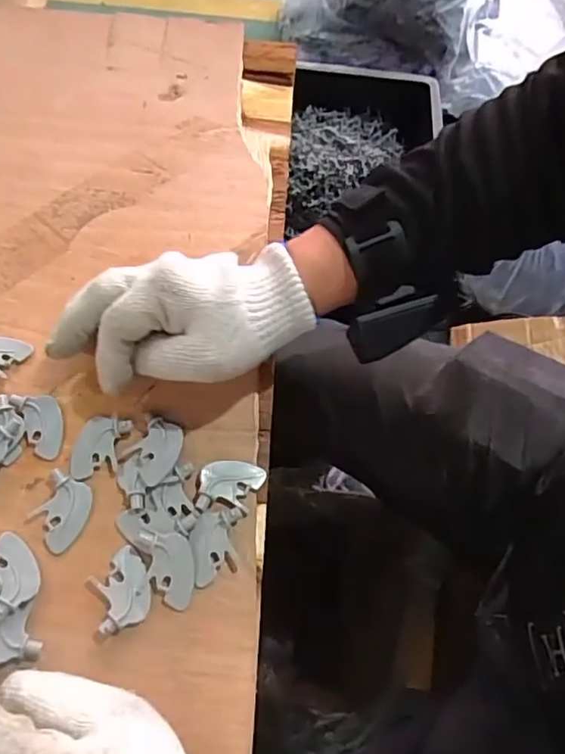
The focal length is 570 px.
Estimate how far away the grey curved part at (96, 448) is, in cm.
37.9
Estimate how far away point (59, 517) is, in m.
0.357
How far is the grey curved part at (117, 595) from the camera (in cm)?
34.4
